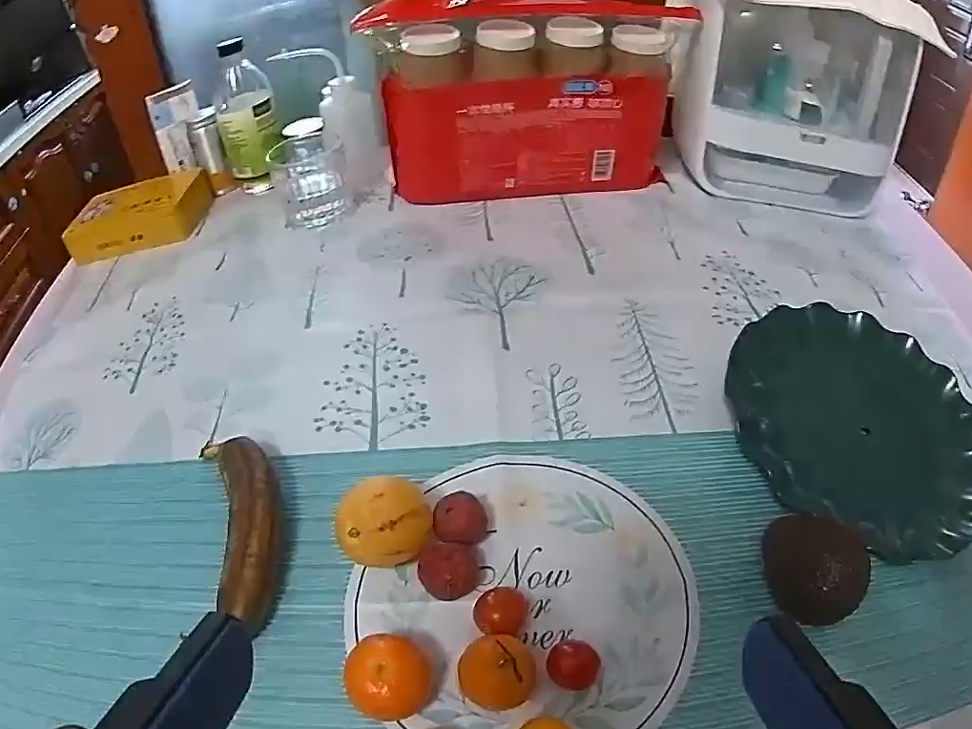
Q1. Suppose the picture is mirrored top-to-bottom. Is the yellow-orange citrus at (x=382, y=520) then to the left or right of the teal runner at (x=94, y=571)?
A1. Right

Q2. Suppose the robot spins its wrist half a turn around the camera's viewing axis. Would the teal runner at (x=94, y=571) then appear right or left of the yellow-orange citrus at (x=382, y=520)?
A2. Right

